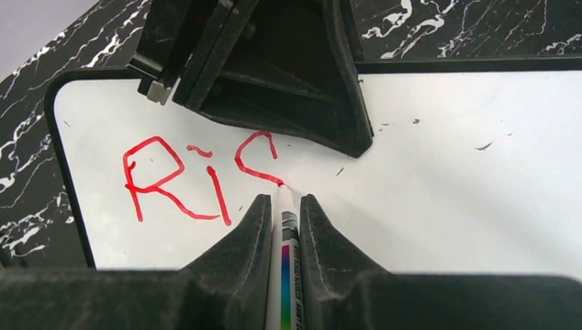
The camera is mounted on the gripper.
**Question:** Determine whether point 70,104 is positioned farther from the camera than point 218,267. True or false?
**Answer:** True

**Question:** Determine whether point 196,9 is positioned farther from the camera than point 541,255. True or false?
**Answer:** False

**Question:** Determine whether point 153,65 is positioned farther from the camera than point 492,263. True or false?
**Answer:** False

